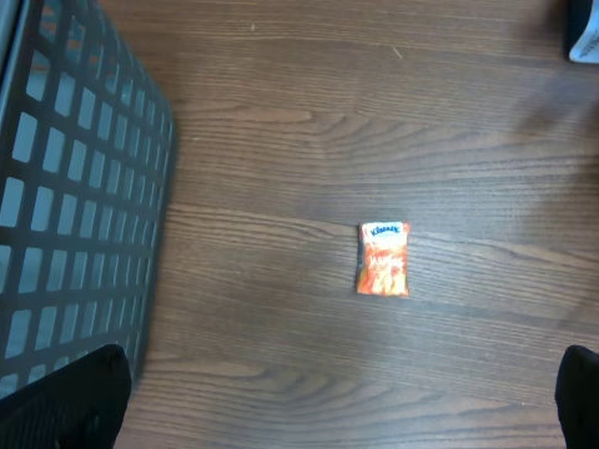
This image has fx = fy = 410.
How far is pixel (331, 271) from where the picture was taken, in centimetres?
43.4 cm
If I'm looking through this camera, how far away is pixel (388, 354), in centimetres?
41.4 cm
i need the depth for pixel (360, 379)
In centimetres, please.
41.5 cm
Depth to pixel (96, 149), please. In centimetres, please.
30.6 cm
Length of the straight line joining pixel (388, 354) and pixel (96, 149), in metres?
0.324 m
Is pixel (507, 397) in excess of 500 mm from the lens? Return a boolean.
false
